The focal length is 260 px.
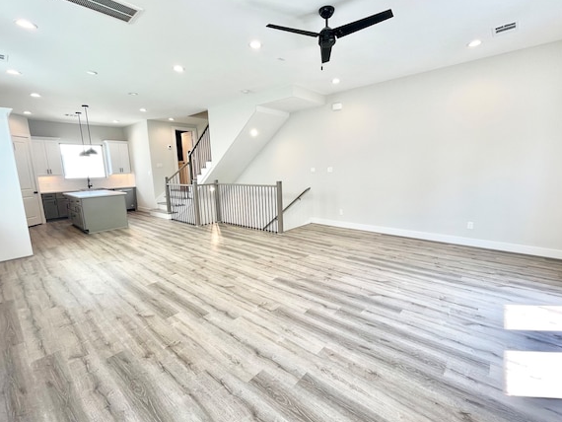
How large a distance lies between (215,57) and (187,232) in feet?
12.6

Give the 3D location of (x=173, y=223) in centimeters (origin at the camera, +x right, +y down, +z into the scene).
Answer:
(-300, 33, 729)

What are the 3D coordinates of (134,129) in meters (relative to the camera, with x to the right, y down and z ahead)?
(-5.21, -2.92, 9.32)

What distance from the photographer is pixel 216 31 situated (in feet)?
10.1

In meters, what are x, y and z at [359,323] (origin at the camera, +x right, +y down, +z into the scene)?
(0.74, 1.06, 2.41)

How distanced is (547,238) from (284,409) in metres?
4.62

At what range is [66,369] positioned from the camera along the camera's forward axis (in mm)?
2022

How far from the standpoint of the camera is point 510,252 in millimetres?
4029

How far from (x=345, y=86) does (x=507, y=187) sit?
135 inches

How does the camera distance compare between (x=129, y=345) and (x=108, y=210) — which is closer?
(x=129, y=345)

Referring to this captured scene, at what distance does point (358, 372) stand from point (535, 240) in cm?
398

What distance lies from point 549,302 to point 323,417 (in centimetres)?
284

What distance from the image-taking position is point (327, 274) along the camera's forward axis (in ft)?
11.5

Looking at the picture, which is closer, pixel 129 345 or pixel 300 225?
pixel 129 345

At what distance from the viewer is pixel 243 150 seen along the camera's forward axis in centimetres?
705

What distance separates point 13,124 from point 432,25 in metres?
9.77

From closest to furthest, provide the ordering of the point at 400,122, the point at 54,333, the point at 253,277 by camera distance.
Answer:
the point at 54,333, the point at 253,277, the point at 400,122

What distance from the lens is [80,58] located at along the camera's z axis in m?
3.80

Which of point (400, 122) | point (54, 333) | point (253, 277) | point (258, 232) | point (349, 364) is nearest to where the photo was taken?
point (349, 364)

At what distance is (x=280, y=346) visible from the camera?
2.17 meters

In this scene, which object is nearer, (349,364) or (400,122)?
(349,364)

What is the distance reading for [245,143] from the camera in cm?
683

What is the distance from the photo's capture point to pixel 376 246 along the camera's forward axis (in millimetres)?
4640
